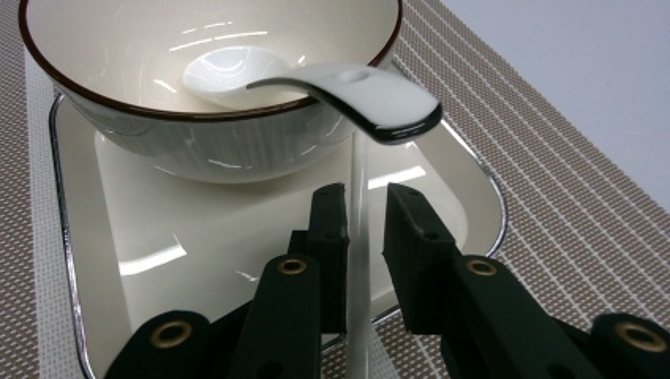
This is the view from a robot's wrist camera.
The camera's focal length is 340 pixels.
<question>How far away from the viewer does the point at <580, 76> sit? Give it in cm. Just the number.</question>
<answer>21.3</answer>
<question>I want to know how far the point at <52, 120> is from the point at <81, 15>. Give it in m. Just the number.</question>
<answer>0.047</answer>
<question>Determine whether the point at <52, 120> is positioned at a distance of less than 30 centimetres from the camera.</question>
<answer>yes</answer>
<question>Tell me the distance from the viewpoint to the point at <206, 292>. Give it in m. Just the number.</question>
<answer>0.122</answer>
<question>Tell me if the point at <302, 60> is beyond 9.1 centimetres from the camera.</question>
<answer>yes</answer>
